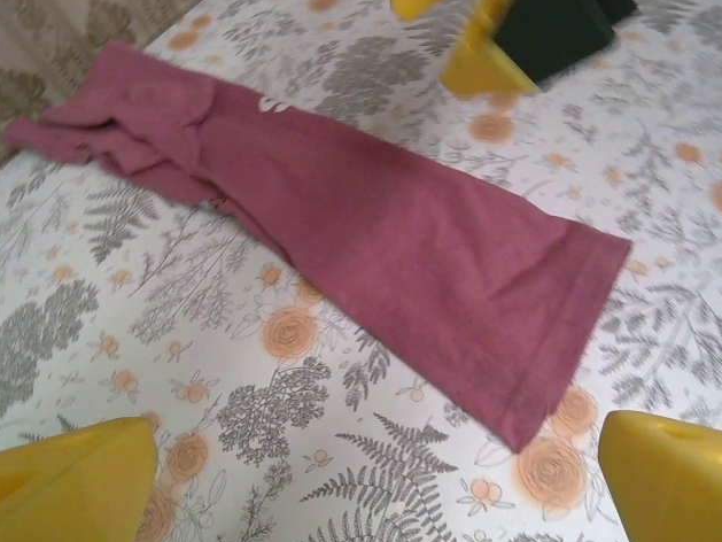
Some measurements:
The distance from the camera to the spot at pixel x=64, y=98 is 54 cm.
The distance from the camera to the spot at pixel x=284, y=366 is 32 cm.
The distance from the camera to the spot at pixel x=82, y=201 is 43 cm.
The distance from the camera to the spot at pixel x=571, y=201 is 36 cm.
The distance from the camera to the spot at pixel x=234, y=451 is 29 cm.
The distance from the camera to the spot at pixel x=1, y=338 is 36 cm.
